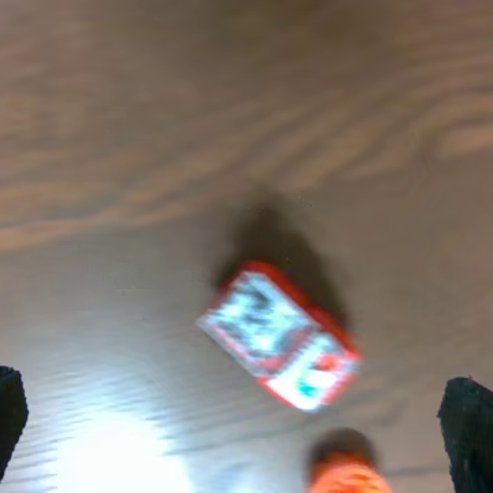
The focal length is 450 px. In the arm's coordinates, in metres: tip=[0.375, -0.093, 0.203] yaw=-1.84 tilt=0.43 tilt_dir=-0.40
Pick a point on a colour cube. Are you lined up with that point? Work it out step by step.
Colour cube: pixel (264, 322)
Spot straight below the gripper: (213, 308)
Error right in the image ≈ 0.028 m
Error up in the image ≈ -0.007 m
Image right, in the arm's axes = (cos(yaw), sin(yaw)) = (cos(-1.84), sin(-1.84)) = (-0.266, -0.964)
Image up, in the arm's axes = (-sin(yaw), cos(yaw)) = (0.964, -0.266)
Move = error right * image right + error up * image up = 0.028 * (-0.266, -0.964) + (-0.007) * (0.964, -0.266) = (-0.014, -0.025) m
Goal = tip + move = (0.375, -0.093) + (-0.014, -0.025) = (0.361, -0.118) m
Distance to move = sqrt((-0.014)^2 + (-0.025)^2) = 0.029 m
Lined up (within 0.02 m)? 0.029 >= 0.02, so no
